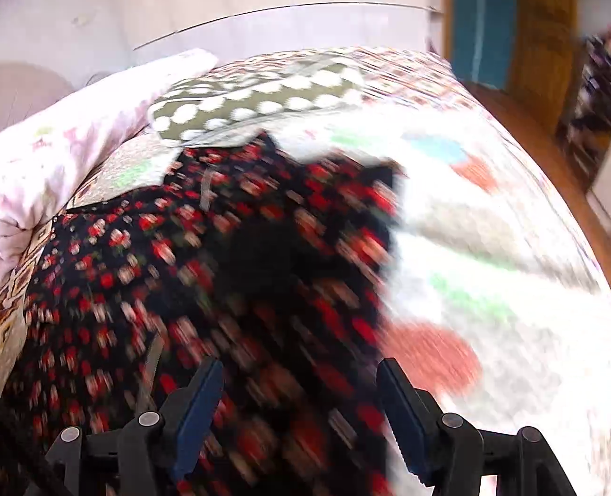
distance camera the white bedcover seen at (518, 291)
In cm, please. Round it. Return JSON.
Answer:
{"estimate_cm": 24}
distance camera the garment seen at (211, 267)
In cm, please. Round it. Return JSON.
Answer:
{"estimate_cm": 28}
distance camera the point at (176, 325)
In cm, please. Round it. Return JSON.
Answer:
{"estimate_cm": 24}
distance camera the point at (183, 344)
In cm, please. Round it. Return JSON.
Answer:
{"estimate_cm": 23}
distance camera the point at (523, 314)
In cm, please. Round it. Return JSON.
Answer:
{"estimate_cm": 22}
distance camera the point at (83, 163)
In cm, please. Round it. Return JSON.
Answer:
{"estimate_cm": 49}
